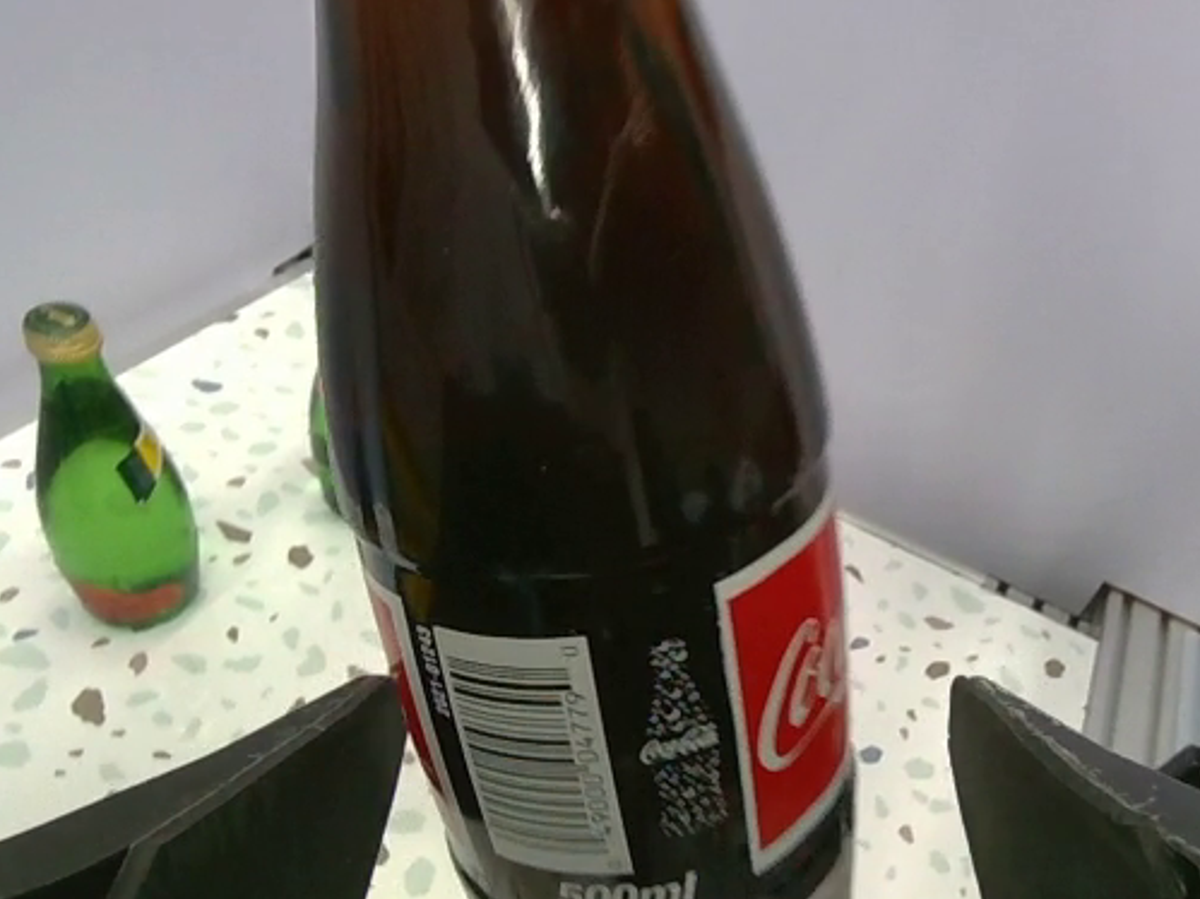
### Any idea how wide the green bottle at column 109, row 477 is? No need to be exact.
6 centimetres

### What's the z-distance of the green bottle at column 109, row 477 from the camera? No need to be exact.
45 centimetres

